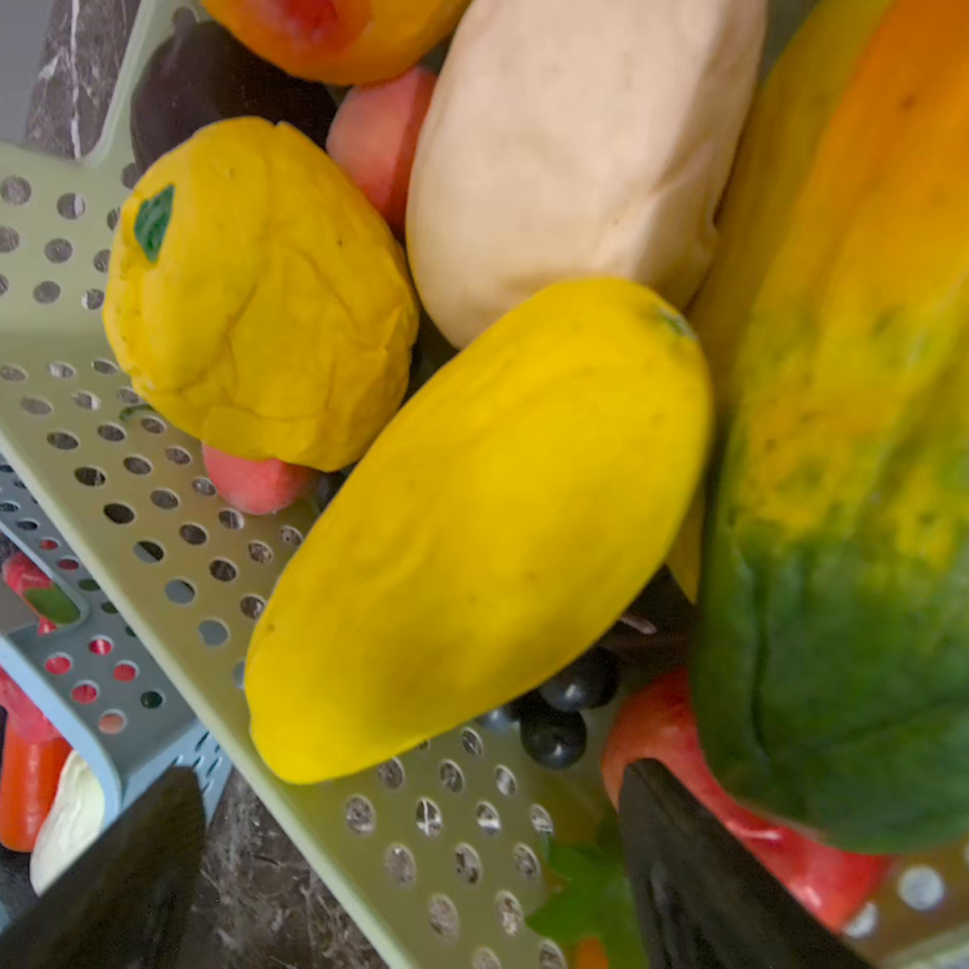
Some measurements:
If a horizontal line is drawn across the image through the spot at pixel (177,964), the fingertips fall above it.
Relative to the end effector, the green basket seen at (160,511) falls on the left.
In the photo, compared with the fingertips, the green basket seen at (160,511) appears higher.
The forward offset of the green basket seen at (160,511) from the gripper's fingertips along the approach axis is 0.087 m.
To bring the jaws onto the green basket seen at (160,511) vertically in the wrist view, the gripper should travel 0.003 m up.
